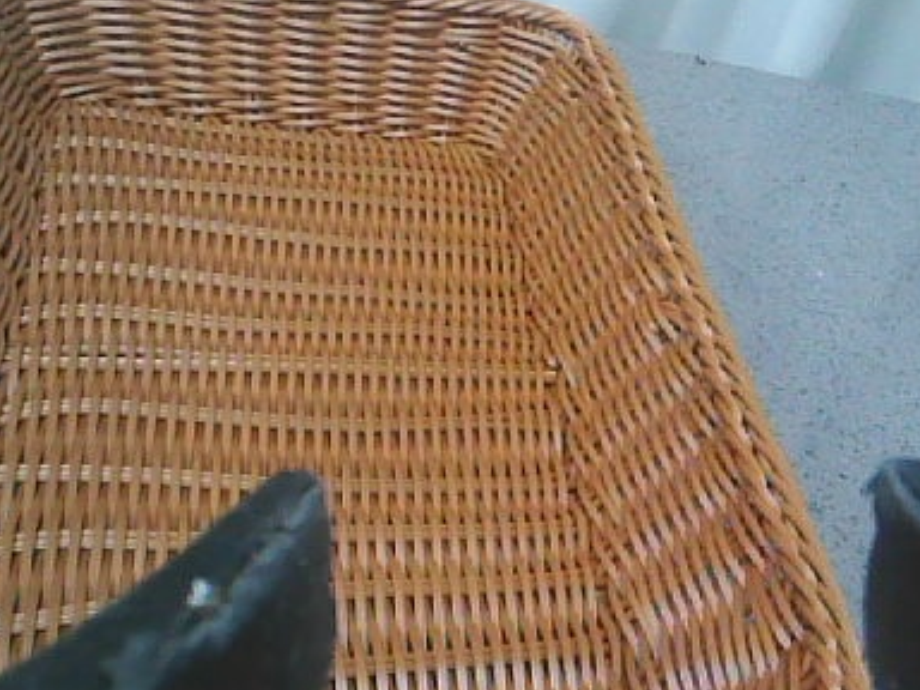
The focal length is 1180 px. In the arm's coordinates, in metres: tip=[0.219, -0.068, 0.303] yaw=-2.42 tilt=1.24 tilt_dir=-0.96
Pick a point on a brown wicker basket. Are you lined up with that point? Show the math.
Brown wicker basket: at (192, 56)
Spot straight below the gripper: below the picture
Gap right in the picture ≈ -0.098 m
Gap up in the picture ≈ 0.322 m
Picture right, in the arm's axes = (cos(yaw), sin(yaw)) = (cos(-2.42), sin(-2.42)) = (-0.751, -0.661)
Picture up, in the arm's axes = (-sin(yaw), cos(yaw)) = (0.661, -0.751)
Move = gap right · picture right + gap up · picture up = -0.098 · (-0.751, -0.661) + 0.322 · (0.661, -0.751) = (0.286, -0.177) m
Target = tip + move = (0.219, -0.068) + (0.286, -0.177) = (0.505, -0.245) m
Distance to move = √(0.286² + (-0.177)²) = 0.336 m
Lined up (within 0.02 m)? 0.336 ≥ 0.02, so no
